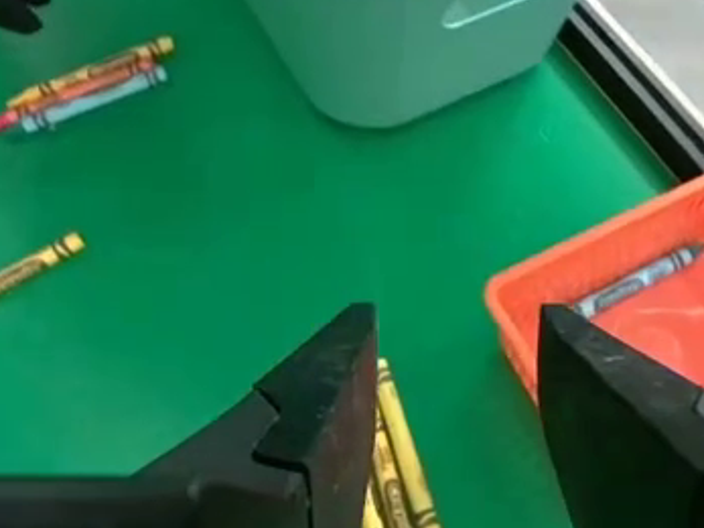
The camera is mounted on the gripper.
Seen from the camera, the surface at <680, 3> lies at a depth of 1.52 meters.
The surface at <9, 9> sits 0.31 meters from the camera.
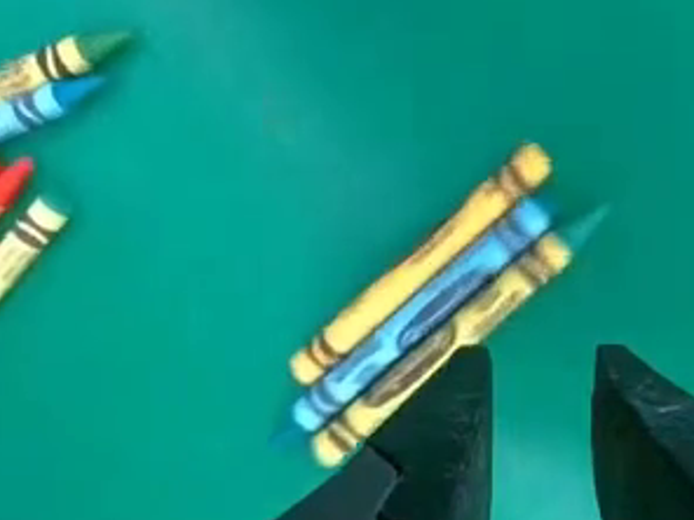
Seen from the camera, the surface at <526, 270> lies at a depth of 0.17 meters.
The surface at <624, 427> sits 0.08 meters from the camera.
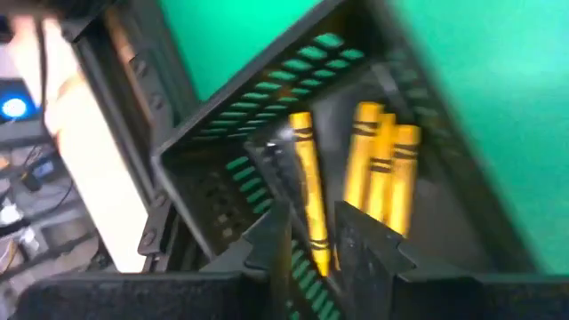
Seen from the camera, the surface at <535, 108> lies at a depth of 0.11 meters.
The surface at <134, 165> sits 0.20 meters from the camera.
